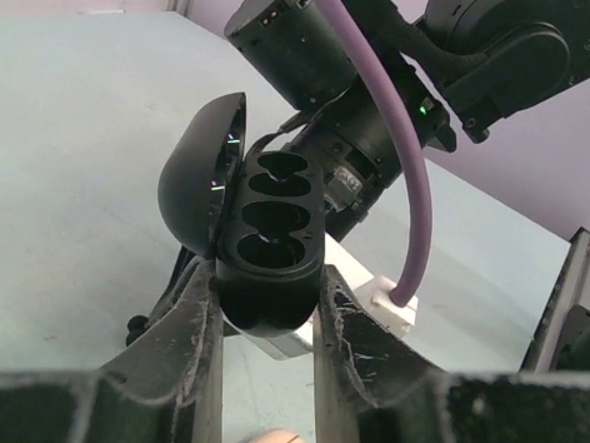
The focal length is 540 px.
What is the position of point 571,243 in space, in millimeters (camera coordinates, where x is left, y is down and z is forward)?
(-360, 28, 702)

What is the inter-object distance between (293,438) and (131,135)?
13.91 inches

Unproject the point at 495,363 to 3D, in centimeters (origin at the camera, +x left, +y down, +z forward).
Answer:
(-16.2, 11.5, 43.9)

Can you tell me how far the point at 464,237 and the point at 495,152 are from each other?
7.86 inches

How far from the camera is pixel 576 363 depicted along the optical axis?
436 mm

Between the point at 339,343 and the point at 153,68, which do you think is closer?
the point at 339,343

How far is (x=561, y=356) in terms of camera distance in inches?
17.83

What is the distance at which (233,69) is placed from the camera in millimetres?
769

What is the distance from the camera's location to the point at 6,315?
1.051ft

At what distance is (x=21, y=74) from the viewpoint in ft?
1.828

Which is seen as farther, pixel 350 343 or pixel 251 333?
pixel 251 333

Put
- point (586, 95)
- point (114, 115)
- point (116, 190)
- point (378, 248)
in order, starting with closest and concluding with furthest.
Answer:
point (116, 190) → point (378, 248) → point (114, 115) → point (586, 95)

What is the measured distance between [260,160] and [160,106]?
49.5 centimetres

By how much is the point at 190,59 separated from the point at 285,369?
1.733 ft

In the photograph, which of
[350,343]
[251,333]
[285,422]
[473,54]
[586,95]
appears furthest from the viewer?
[586,95]

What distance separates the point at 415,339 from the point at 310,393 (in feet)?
0.384

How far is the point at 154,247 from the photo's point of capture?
414mm

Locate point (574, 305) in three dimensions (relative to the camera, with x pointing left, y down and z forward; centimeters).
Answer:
(-27.7, 8.4, 53.7)

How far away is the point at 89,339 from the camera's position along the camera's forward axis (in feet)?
1.071

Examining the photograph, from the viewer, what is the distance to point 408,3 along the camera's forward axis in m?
0.729

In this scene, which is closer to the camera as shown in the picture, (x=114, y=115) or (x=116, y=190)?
(x=116, y=190)

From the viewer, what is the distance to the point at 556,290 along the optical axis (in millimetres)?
578

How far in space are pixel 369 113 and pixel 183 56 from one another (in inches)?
21.48
